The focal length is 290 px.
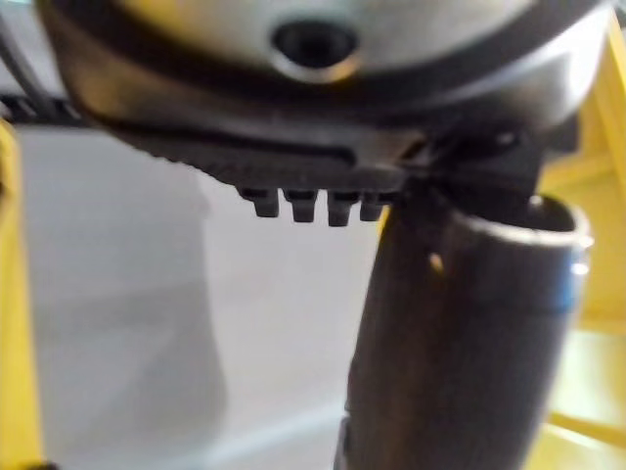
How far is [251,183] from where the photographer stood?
0.226 feet

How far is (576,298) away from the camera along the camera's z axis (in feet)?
0.133

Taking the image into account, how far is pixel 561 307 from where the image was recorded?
0.040m

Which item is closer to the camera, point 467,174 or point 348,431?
point 467,174

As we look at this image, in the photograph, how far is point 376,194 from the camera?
72 millimetres

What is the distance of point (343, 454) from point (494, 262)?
79 mm

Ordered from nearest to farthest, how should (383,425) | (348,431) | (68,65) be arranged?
1. (68,65)
2. (383,425)
3. (348,431)

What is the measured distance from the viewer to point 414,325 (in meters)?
0.051

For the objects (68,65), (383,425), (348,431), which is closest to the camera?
(68,65)

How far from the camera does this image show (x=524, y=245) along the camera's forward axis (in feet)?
0.126

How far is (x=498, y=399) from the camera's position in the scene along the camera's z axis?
1.81 inches

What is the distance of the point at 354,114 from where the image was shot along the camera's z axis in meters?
0.045

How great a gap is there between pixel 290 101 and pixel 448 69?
0.076 ft

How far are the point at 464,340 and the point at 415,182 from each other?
0.101ft

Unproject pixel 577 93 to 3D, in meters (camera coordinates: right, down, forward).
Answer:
(0.037, -0.024, 0.043)

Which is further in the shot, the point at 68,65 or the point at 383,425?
the point at 383,425

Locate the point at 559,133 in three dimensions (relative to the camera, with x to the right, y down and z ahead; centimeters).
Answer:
(3.8, -1.9, 4.7)

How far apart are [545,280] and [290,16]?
0.049 m

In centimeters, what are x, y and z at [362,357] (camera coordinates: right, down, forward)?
(0.8, 2.4, 6.6)

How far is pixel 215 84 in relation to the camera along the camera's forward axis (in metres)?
0.040

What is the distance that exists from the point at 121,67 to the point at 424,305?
5.7 cm
